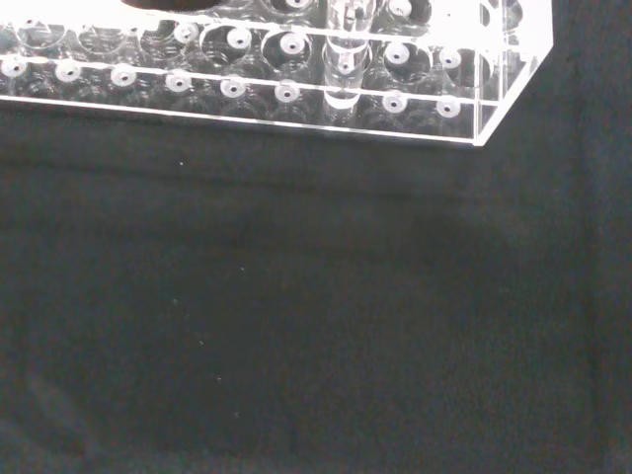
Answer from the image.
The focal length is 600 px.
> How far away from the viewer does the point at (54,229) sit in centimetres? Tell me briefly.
The point at (54,229) lies at roughly 24.8 cm from the camera.
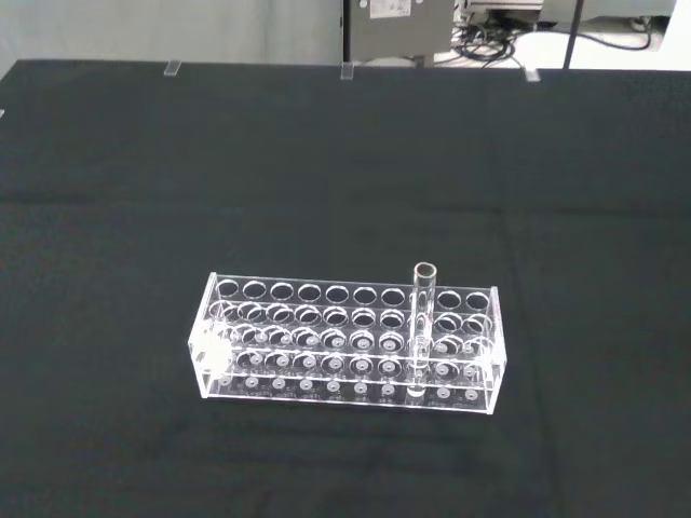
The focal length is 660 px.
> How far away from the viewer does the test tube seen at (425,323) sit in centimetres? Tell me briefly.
The test tube seen at (425,323) lies at roughly 50.4 cm from the camera.
